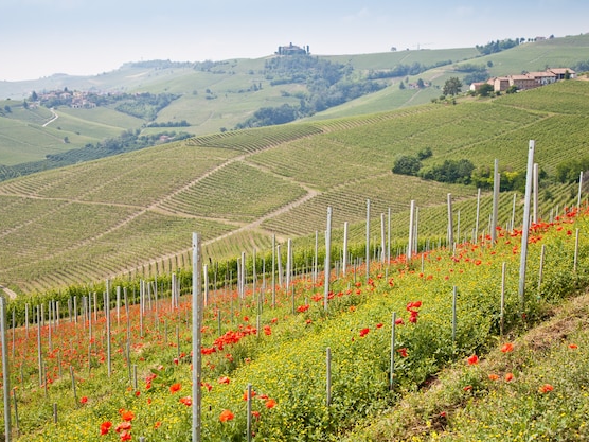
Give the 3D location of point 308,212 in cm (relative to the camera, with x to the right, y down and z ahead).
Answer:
(162, -96, 6307)

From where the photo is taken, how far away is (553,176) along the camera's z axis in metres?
58.3

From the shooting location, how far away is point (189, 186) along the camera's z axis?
248ft

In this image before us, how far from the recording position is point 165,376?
37.7ft

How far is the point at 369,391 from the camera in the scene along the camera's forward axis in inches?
331

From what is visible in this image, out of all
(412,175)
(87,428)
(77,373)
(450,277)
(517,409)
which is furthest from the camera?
(412,175)

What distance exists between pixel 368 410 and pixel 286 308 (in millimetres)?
9316

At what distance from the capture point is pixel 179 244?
55.4 metres

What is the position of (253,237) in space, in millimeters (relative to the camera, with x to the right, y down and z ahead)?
(-4224, 1756, 57373)

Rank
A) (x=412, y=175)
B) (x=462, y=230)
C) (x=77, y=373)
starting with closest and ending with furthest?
(x=77, y=373) → (x=462, y=230) → (x=412, y=175)

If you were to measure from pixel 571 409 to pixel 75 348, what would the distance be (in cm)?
1702

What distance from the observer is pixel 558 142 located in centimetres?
6882

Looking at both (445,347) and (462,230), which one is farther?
(462,230)

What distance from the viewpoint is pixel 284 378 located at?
8.44 metres

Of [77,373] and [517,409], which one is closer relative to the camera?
[517,409]

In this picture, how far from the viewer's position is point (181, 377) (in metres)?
11.7

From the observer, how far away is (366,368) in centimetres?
875

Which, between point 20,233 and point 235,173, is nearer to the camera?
point 20,233

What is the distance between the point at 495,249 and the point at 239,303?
9.65 metres

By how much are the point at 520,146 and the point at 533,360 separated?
69.4m

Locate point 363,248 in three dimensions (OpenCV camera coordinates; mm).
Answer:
(4276, 1701, 34329)

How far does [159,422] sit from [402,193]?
196 feet

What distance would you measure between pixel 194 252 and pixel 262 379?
3685mm
